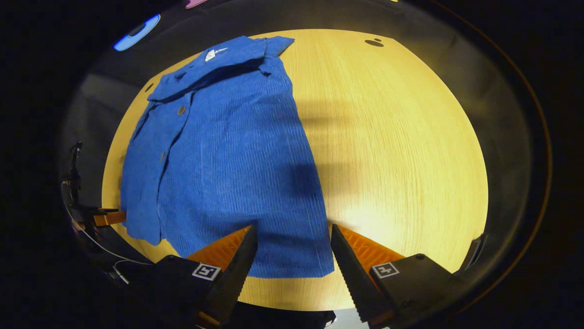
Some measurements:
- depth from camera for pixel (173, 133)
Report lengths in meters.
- 0.217 m.
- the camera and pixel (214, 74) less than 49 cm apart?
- yes
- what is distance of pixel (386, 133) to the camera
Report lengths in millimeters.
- Pixel (386, 133) sits about 177 mm away.
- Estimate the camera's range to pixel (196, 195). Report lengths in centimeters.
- Close to 17.0 cm.
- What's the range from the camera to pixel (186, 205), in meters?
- 0.165 m or so.
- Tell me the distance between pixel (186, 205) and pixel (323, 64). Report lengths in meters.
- They're about 0.354 m apart.
